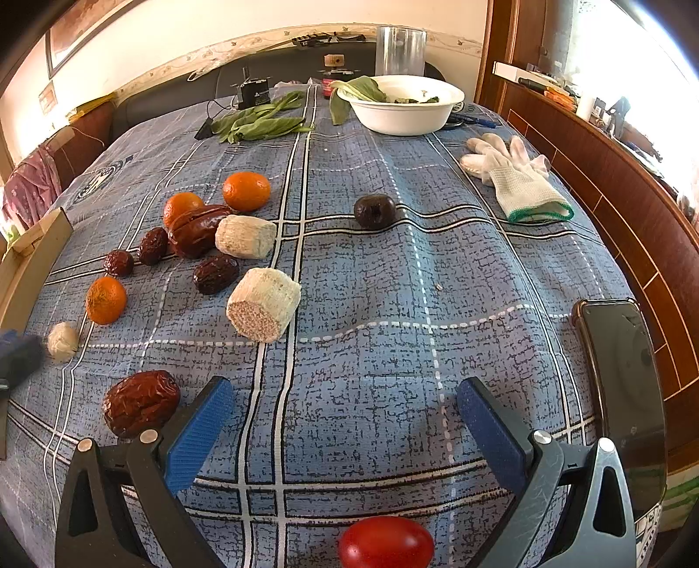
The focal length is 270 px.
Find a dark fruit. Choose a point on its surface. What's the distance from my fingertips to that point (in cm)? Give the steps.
Where the fingertips would meet: pixel (347, 375), depth ≈ 12.9 cm
Dark fruit: pixel (375, 212), depth ≈ 15.8 cm
Ahead = object depth - fingertip depth = 15.8 - 12.9 = 2.9 cm
Right of the fingertips ≈ 1.7 cm
Down from the fingertips ≈ -9.1 cm
Total distance = sqrt(ahead^2 + right^2 + down^2) = sqrt(2.9^2 + 1.7^2 + (-9.1)^2) = 9.7 cm
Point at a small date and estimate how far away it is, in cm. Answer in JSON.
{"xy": [217, 273], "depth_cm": 13.4}
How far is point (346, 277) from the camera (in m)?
0.145
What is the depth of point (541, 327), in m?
0.117
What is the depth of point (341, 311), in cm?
13.3
